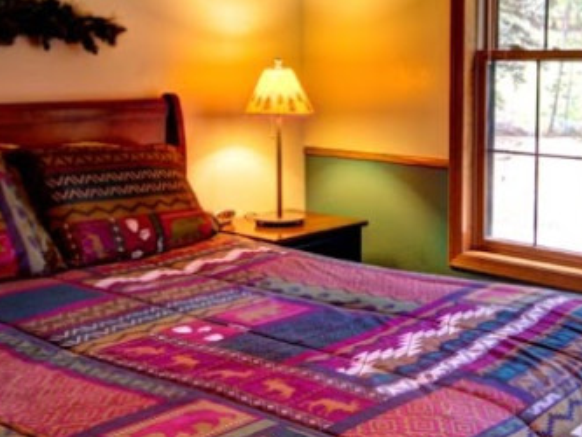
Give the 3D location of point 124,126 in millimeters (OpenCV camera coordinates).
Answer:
(-615, -350, 3238)

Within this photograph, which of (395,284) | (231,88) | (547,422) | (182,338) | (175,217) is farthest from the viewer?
(231,88)

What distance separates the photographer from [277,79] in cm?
338

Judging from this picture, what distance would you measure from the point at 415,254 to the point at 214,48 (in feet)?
4.01

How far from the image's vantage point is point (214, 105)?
3598mm

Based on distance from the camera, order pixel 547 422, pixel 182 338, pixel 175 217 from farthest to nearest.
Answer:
1. pixel 175 217
2. pixel 182 338
3. pixel 547 422

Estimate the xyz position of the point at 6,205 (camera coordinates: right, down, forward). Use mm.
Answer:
(-811, -43, 2540)

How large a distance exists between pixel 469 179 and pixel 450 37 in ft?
1.90

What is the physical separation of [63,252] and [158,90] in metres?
0.99

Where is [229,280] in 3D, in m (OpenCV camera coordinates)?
(-0.17, 0.17, 2.43)

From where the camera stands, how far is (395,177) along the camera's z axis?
360cm

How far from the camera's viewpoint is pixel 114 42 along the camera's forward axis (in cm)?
323

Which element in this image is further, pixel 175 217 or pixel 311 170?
pixel 311 170

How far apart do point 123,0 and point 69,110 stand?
1.64 feet

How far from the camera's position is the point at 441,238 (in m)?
3.47

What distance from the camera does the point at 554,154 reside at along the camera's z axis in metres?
3.10

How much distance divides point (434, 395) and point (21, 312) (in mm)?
1116

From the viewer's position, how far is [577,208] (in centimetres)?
306

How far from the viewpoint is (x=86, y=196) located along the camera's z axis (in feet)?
8.91

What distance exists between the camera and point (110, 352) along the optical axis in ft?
6.11

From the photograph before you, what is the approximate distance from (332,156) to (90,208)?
1.44m

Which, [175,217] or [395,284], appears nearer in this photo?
[395,284]

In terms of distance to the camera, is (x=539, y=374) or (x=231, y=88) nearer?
(x=539, y=374)
